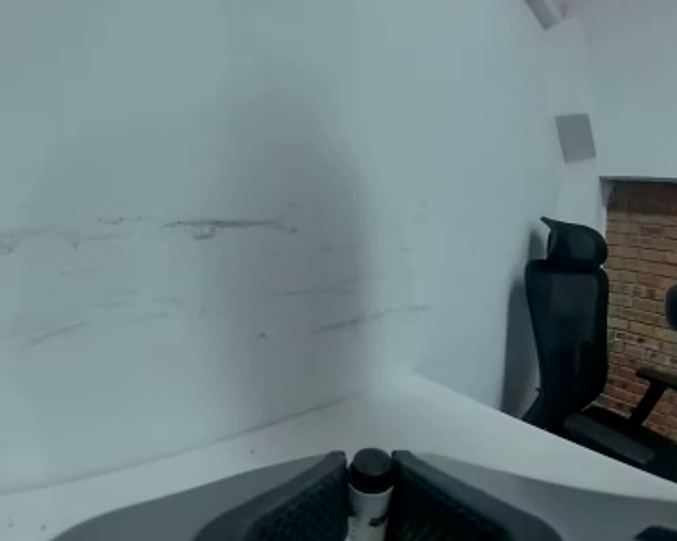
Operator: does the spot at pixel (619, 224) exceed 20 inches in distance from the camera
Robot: Yes
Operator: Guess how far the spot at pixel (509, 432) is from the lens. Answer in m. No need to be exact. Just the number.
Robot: 0.33
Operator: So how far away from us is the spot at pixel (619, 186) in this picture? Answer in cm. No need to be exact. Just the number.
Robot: 98
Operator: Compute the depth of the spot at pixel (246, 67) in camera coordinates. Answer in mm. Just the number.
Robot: 324
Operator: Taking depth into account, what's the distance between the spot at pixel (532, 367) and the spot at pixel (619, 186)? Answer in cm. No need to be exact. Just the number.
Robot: 97
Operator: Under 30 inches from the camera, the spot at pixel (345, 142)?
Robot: Yes
